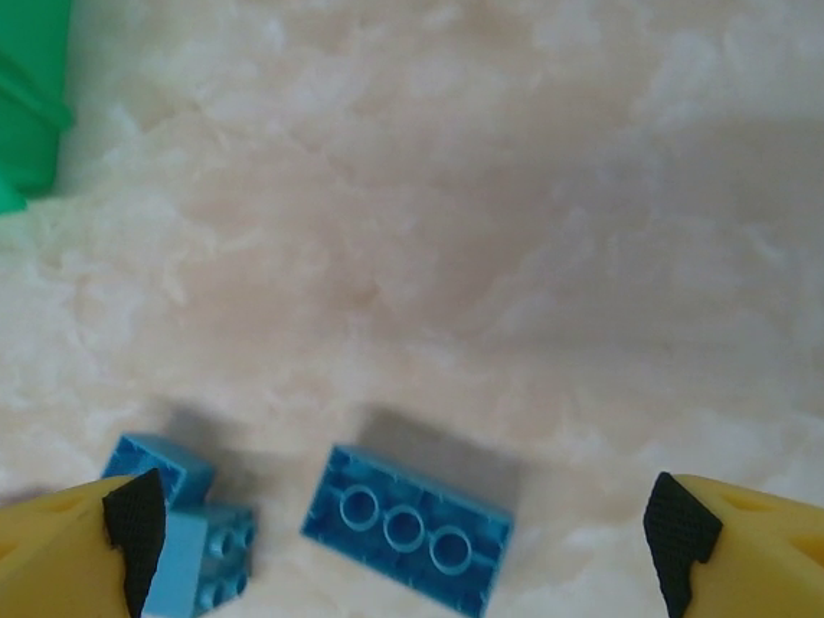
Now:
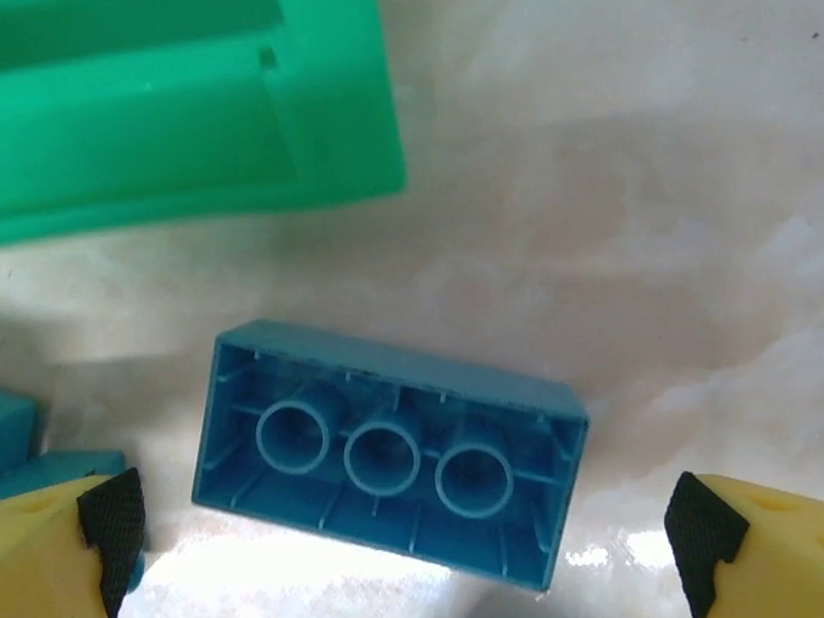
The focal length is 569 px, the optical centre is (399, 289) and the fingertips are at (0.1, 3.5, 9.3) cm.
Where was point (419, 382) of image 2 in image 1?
[431, 489]
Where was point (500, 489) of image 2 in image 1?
[465, 561]
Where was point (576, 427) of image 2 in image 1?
[508, 529]
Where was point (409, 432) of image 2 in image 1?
[421, 517]
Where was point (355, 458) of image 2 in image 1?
[390, 528]
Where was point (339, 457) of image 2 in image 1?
[381, 525]
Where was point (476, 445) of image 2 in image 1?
[455, 531]
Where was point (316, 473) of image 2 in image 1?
[366, 536]
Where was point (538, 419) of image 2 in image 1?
[488, 521]
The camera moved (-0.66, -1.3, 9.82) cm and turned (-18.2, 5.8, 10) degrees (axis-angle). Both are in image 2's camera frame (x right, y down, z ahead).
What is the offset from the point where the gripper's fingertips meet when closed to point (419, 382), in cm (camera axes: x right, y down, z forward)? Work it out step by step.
Same point in image 1: (431, 489)
Lens distortion: small
Corrected for the turn = (431, 489) rotated by (18.2, -5.8, -10) degrees = (390, 298)
Disparity in y = 298 - 382 = -84 px
Pixels from centre = 298 - 289 = 9 px
Depth = (focal length · move down - pixels from centre · move ahead) / disparity = (569 · (-1.3) - 9 · 9.82) / (-84) = (-739.7 - 88.38) / (-84) = -828.08 / (-84) = 9.9 cm
Right of the camera = (x - centre x) · depth / focal length = (419 - 399) · 9.9 / 569 = 0.3 cm
Down from the camera = (y - centre y) · depth / focal length = (382 - 289) · 9.9 / 569 = 1.6 cm
Offset = (right, down, depth) - fingertips = (0.3, 1.6, 9.9) - (0.1, 3.5, 9.3) = (0.2, -1.9, 0.6) cm
Between the fingers? maybe
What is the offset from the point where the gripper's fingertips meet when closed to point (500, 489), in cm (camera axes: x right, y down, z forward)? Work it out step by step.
Same point in image 1: (465, 561)
Lens distortion: small
Corrected for the turn = (465, 561) rotated by (18.2, -5.8, -10) degrees = (431, 353)
Disparity in y = 353 - 489 = -136 px
Pixels from centre = 353 - 289 = 64 px
Depth = (focal length · move down - pixels from centre · move ahead) / disparity = (569 · (-1.3) - 64 · 9.82) / (-136) = (-739.7 - 628.48) / (-136) = -1368.18 / (-136) = 10.1 cm
Right of the camera = (x - centre x) · depth / focal length = (500 - 399) · 10.1 / 569 = 1.8 cm
Down from the camera = (y - centre y) · depth / focal length = (489 - 289) · 10.1 / 569 = 3.6 cm
Offset = (right, down, depth) - fingertips = (1.8, 3.6, 10.1) - (0.1, 3.5, 9.3) = (1.7, 0.1, 0.8) cm
Between the fingers? maybe
